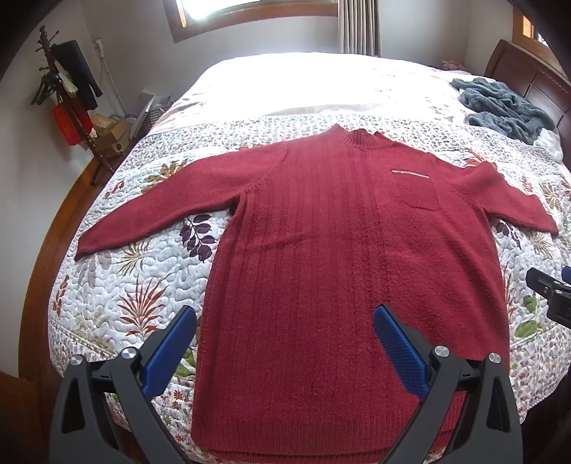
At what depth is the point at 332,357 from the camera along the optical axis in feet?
0.71

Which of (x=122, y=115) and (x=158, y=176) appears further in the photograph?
(x=122, y=115)

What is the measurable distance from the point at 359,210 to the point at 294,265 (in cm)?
13.6

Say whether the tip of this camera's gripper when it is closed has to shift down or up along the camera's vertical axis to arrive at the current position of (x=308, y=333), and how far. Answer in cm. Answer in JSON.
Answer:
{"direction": "down", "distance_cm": 6.9}

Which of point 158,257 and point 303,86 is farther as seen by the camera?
point 303,86

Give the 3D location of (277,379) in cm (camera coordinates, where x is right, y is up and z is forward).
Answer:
(-0.9, -15.2, 21.0)

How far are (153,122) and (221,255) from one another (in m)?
1.97

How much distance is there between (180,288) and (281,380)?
0.593ft

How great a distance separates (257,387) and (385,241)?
0.831ft

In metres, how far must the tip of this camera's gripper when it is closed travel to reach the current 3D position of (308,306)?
0.13

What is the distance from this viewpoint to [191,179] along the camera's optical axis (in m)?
0.38

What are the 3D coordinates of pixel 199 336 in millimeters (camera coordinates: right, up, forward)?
(-104, -114, 234)

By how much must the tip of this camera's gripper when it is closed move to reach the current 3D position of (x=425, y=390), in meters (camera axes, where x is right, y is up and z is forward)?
(0.050, -0.018, -0.078)

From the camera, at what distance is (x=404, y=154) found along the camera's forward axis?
39.8 centimetres

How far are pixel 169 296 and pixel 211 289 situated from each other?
79 millimetres

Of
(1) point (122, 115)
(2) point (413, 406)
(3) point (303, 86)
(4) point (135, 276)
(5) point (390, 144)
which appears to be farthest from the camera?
(1) point (122, 115)

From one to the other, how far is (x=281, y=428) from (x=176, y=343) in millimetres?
189

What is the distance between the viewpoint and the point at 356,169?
378mm

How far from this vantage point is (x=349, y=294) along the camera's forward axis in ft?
0.85

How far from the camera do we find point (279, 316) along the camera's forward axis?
24.6 centimetres

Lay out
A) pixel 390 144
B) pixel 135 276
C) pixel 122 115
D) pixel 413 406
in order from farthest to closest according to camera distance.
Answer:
1. pixel 122 115
2. pixel 390 144
3. pixel 135 276
4. pixel 413 406

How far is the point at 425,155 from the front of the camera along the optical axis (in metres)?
0.40

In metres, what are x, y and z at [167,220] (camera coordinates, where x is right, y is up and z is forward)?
(-0.201, 0.038, 0.334)

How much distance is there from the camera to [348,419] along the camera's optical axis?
0.578ft

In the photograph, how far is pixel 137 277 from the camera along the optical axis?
28.9cm

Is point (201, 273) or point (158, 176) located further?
point (158, 176)

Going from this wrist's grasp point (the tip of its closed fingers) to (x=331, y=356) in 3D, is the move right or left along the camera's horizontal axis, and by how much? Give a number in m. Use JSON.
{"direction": "right", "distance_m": 0.051}
